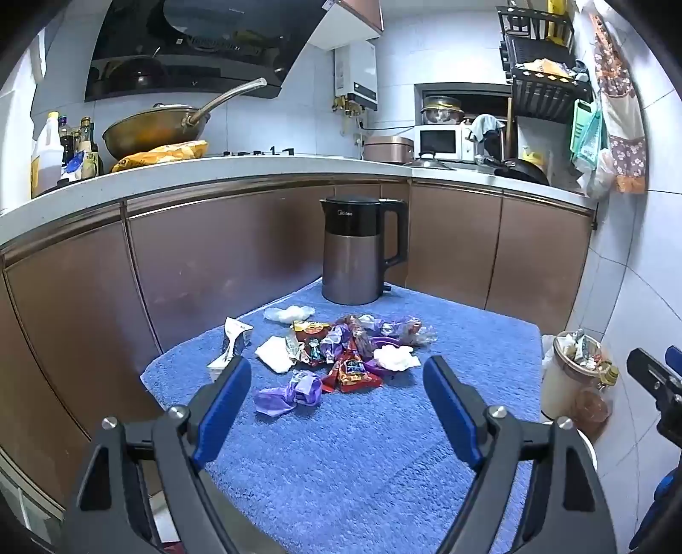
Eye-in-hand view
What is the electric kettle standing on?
The kettle is standing on the table covered with a blue cloth.
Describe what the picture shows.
A gripper reaches over a blue cloth-covered table holding a kettle and a pile of crumpled wrappers and tissues, with a kitchen counter, a wok and cabinets behind it.
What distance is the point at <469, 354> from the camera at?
41.5 centimetres
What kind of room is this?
A kitchen
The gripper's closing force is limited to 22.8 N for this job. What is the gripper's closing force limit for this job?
22.8 N
